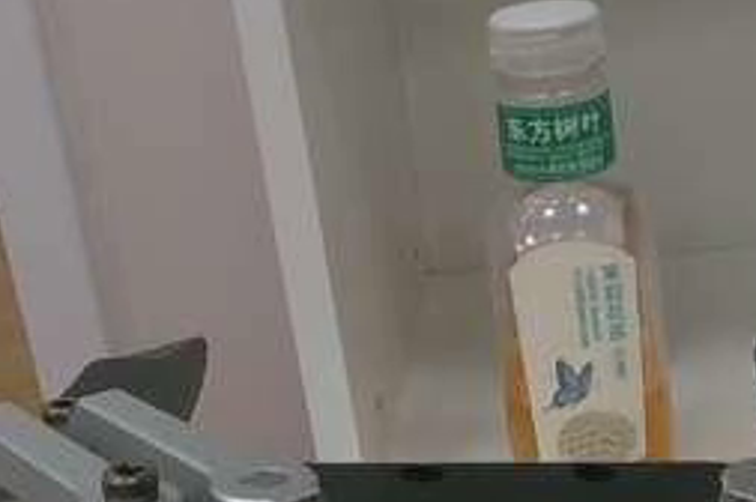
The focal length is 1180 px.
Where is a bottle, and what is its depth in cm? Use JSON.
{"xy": [581, 330], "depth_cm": 40.8}
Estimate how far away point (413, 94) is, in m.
0.670
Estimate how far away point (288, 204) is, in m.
0.433
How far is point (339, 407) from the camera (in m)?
0.456
